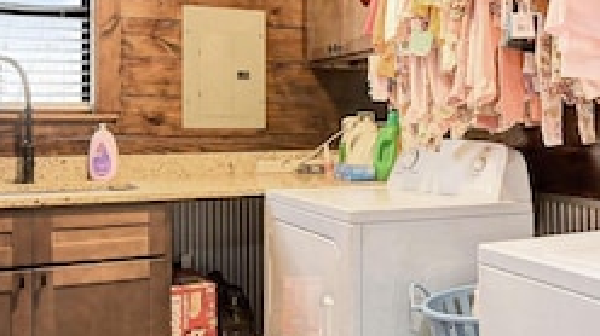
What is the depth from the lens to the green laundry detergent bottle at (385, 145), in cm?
286.1
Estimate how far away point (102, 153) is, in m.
3.05
